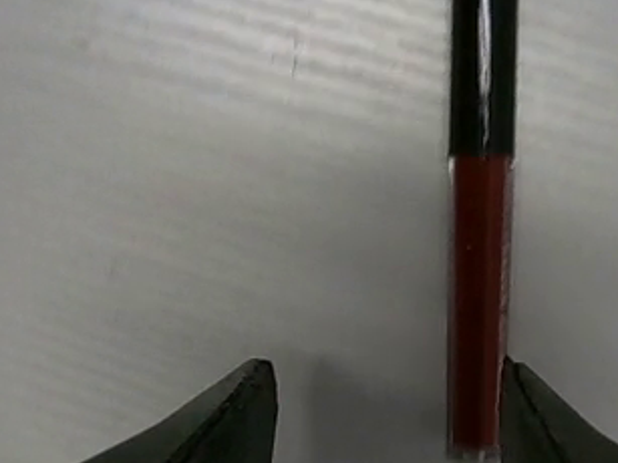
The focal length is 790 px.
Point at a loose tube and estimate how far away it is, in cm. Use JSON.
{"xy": [480, 202], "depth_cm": 16.1}
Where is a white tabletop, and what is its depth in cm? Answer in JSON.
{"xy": [79, 63], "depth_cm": 16.3}
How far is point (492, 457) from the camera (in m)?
0.18
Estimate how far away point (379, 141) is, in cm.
16.7
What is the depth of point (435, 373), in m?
0.18
